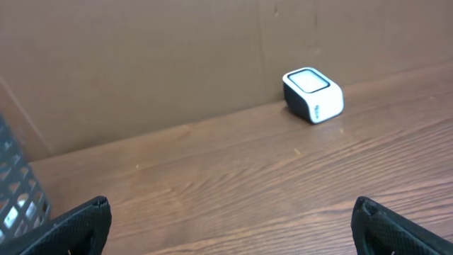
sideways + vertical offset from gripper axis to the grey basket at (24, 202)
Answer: It's 27.9 cm to the left and 15.6 cm down in the gripper's frame.
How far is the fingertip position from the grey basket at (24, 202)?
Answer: It measures 35.9 cm.
